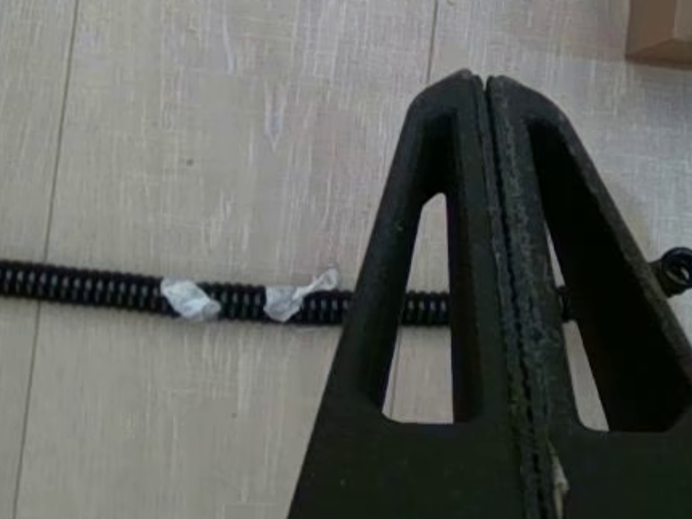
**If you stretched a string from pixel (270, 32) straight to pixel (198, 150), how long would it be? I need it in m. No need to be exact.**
0.08 m.

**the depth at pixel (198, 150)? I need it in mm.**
610 mm.

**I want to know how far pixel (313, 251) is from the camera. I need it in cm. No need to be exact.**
61 cm.

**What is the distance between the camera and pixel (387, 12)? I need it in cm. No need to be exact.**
61 cm.

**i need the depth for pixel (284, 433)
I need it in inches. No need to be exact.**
24 in.

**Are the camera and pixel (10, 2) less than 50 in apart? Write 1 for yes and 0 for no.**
1

